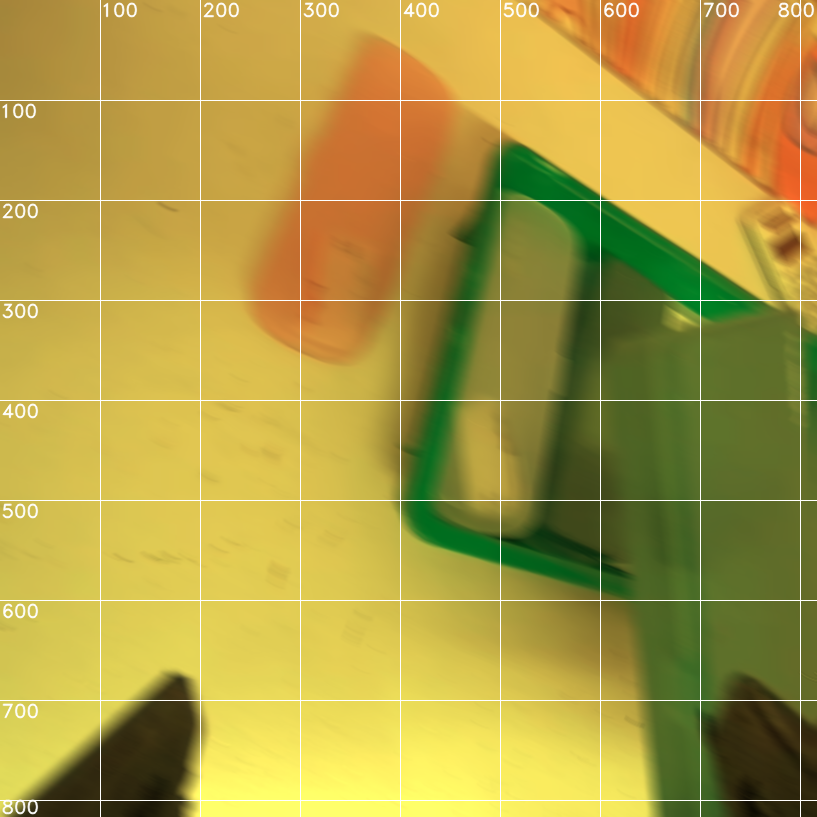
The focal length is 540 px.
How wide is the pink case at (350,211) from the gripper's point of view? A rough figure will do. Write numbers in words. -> Eight centimetres
